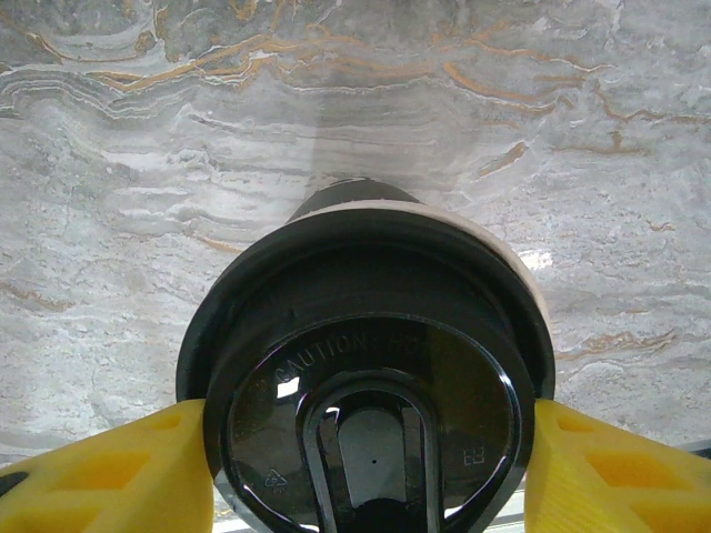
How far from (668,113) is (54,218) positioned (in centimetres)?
28.4

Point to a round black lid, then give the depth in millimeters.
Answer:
(366, 376), 82 millimeters

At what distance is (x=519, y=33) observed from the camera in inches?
7.08

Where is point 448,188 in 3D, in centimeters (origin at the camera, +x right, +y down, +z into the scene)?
(4.1, -3.7, 20.3)

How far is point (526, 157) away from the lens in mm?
199

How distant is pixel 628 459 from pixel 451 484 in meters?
0.039

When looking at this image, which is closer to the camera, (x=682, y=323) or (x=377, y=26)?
(x=377, y=26)

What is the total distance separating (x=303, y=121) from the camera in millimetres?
189

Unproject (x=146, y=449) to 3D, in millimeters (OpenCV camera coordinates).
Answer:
(-35, 30, 70)

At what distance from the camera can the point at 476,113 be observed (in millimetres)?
191

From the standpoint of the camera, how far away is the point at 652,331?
0.782ft

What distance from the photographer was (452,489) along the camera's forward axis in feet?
0.312

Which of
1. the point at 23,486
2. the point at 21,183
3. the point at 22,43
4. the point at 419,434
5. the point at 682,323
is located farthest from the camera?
the point at 682,323

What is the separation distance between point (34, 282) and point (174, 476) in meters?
0.190

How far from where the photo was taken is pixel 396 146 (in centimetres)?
19.5

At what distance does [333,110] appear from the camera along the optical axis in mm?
188

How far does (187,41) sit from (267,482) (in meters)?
0.169

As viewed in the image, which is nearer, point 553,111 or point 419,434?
point 419,434
